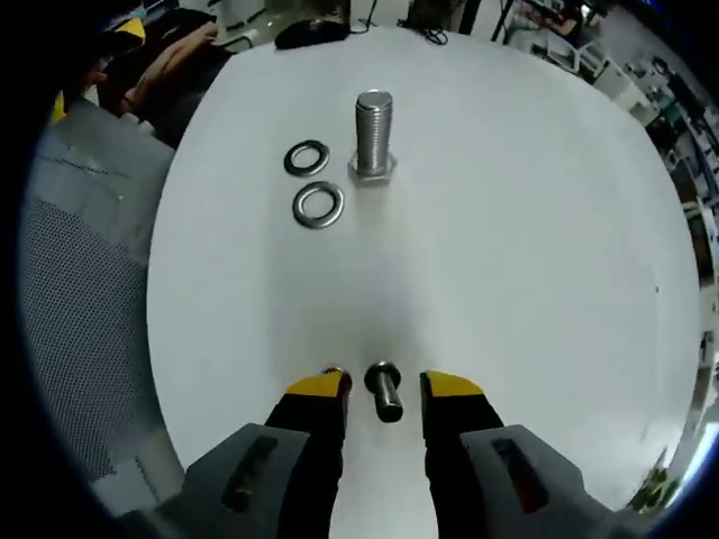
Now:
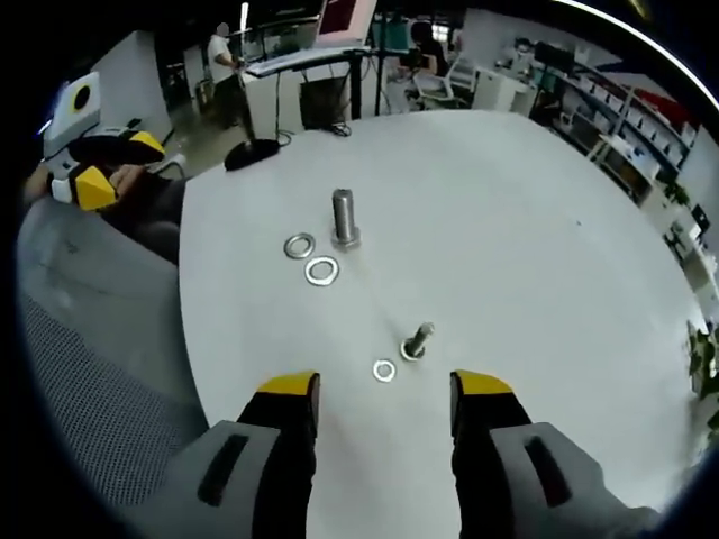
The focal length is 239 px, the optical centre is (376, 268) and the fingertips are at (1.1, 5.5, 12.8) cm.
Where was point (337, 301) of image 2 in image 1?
[324, 252]
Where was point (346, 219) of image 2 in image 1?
[375, 140]
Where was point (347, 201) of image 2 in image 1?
[382, 114]
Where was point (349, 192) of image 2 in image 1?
[389, 101]
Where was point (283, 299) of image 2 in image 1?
[256, 229]
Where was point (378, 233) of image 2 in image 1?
[415, 173]
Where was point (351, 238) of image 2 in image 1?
[377, 170]
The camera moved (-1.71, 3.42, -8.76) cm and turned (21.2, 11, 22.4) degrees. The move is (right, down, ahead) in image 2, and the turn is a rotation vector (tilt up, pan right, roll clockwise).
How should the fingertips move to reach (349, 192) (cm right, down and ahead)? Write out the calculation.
Same point in image 1: (389, 101)
Lens distortion: too large to triangulate
Depth by eye ≈ 20.7 cm
Right of the camera ≈ -2.4 cm
Down from the camera ≈ -6.9 cm
Offset = (right, down, depth) − fingertips = (-2.4, -6.9, 20.7) − (1.1, 5.5, 12.8) = (-3.5, -12.4, 7.9) cm
Between the fingers? no
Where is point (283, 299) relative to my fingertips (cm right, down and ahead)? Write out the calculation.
Same point in image 1: (256, 229)
Lens distortion: small
Without the rotation = (256, 229) rotated by (-21.2, -11, -22.4) degrees = (196, 386)
Shift in x = 196 − 283 = -87 px
Pixels from centre = 196 − 376 = -180 px
Depth = (focal length × move right − pixels from centre × move ahead) ÷ shift = (239 × (-1.71) − (-180) × (-8.76)) ÷ (-87) = (-408.69 − 1576.8) ÷ (-87) = -1985.49 ÷ (-87) = 22.8 cm
Right of the camera ≈ -9.5 cm
Down from the camera ≈ 3.1 cm
Offset = (right, down, depth) − fingertips = (-9.5, 3.1, 22.8) − (1.1, 5.5, 12.8) = (-10.6, -2.4, 10.0) cm
Between the fingers? no
